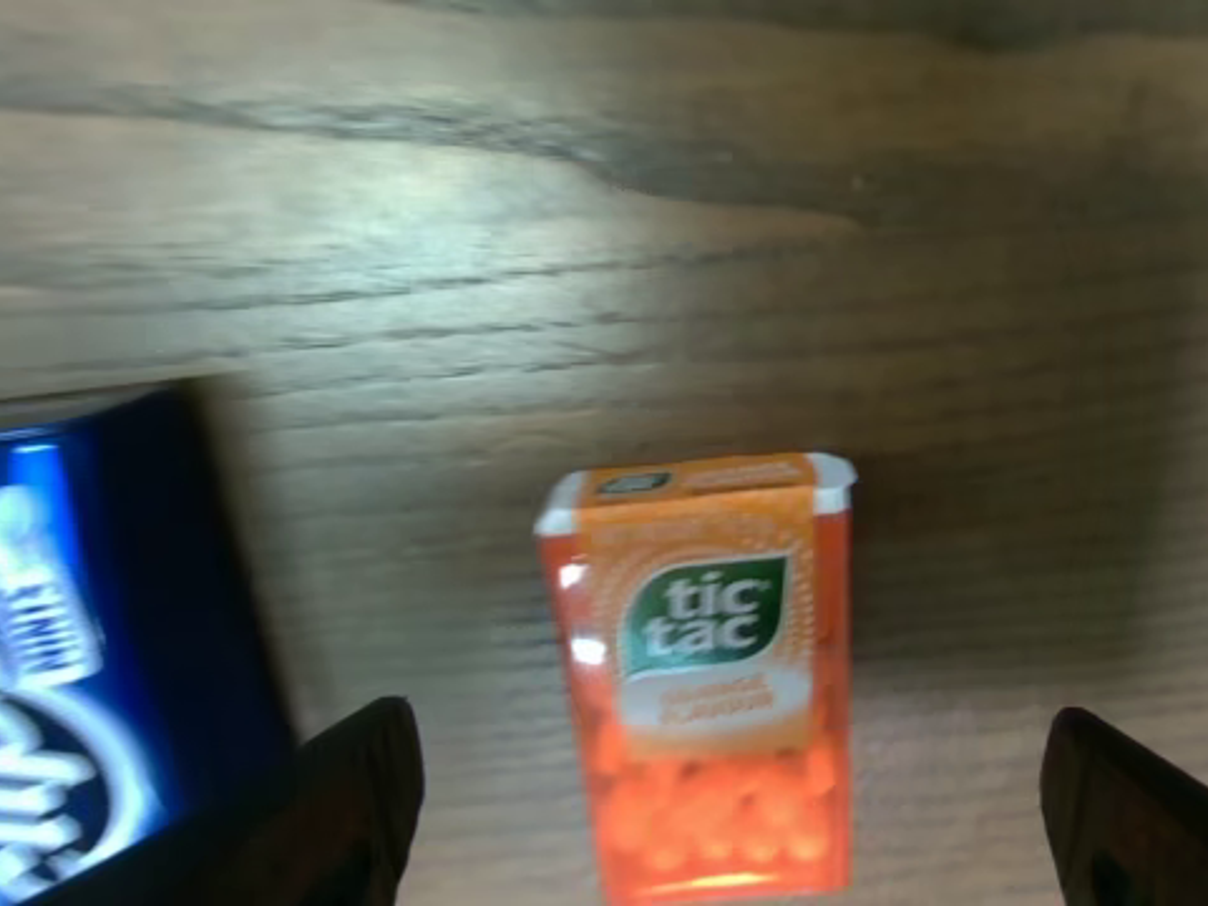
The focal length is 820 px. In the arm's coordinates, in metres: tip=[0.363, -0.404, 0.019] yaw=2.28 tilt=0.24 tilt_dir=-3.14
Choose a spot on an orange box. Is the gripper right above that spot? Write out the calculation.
Orange box: pixel (700, 665)
Where the gripper would land: (711, 721)
Error right in the picture ≈ -0.001 m
Error up in the picture ≈ 0.008 m
Picture right, in the arm's axes = (cos(yaw), sin(yaw)) = (cos(2.28), sin(2.28)) = (-0.651, 0.759)
Picture up, in the arm's axes = (-sin(yaw), cos(yaw)) = (-0.759, -0.651)
Move = error right · picture right + error up · picture up = -0.001 · (-0.651, 0.759) + 0.008 · (-0.759, -0.651) = (-0.005, -0.006) m
Goal = tip + move = (0.363, -0.404) + (-0.005, -0.006) = (0.358, -0.410) m
Length of the move = √((-0.005)² + (-0.006)²) = 0.008 m
Lined up (within 0.02 m)? 0.008 < 0.02, so yes
